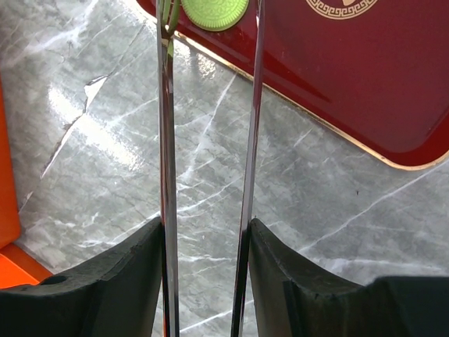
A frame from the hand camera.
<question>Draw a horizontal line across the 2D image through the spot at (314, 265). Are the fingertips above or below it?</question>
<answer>above</answer>
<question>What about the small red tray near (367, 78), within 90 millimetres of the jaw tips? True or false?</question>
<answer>false</answer>
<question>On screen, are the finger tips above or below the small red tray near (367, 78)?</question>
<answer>below</answer>
